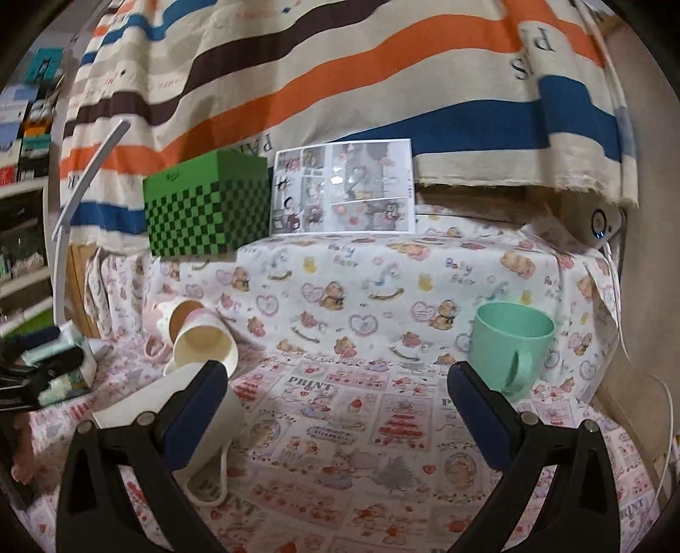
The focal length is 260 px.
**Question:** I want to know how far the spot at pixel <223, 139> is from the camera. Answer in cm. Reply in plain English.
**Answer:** About 37.4 centimeters from the camera.

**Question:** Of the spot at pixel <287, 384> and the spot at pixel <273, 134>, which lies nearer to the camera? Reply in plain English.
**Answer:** Should be the spot at pixel <287, 384>.

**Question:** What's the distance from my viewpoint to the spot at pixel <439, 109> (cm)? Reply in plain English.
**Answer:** I'd say 26.9 centimeters.

